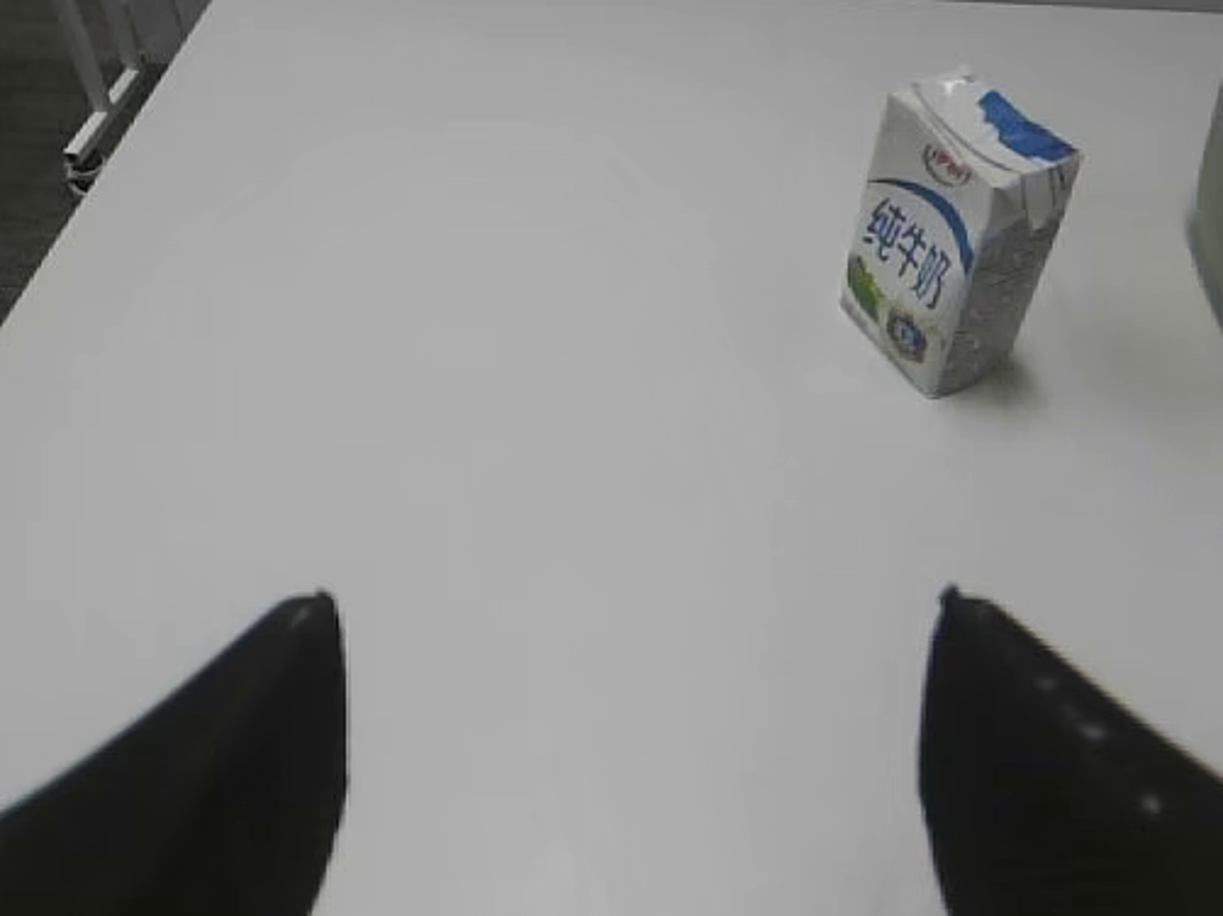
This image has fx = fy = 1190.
Input: Camera distance of the milk carton, in centimetres?
Output: 41.9
Input: How big is the milk carton along its longest side, in centimetres?
Output: 11.4
Input: How wide is the milk carton where the fingers would close on it, in centimetres?
Output: 7.1
